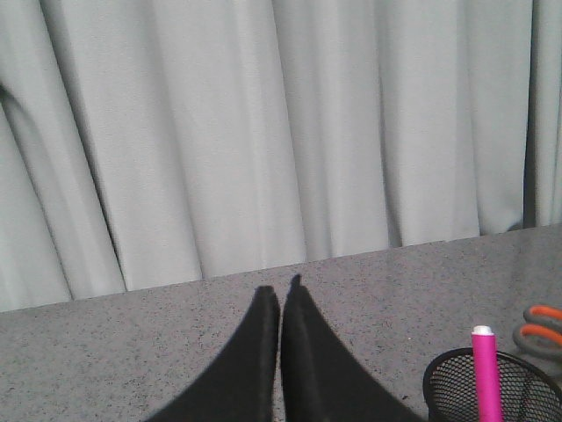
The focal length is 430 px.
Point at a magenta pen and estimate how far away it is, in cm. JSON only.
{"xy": [485, 347], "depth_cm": 30.5}
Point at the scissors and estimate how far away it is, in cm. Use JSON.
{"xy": [543, 318], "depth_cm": 49.8}
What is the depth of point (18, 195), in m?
0.541
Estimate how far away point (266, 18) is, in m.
0.526
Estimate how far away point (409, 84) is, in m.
0.604
